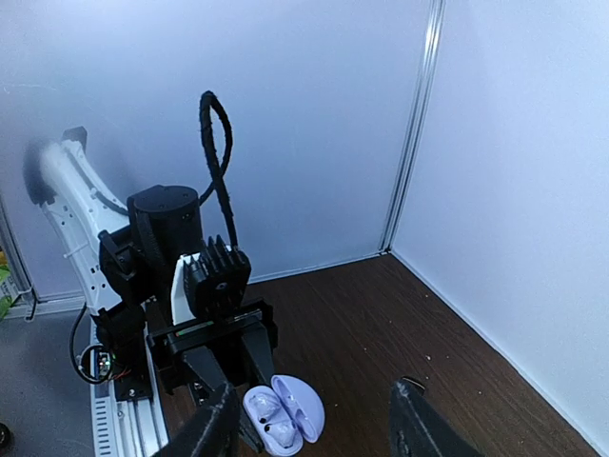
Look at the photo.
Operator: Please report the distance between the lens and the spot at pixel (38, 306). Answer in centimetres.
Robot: 55.2 cm
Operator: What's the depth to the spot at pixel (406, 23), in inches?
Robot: 26.6 in
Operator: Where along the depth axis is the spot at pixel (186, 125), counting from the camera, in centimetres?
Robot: 57.8 cm
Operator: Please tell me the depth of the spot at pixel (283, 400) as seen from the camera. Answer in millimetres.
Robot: 174 mm
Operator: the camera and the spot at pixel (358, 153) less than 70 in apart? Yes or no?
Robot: yes
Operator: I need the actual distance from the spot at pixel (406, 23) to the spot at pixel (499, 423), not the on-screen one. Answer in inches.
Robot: 36.4 in
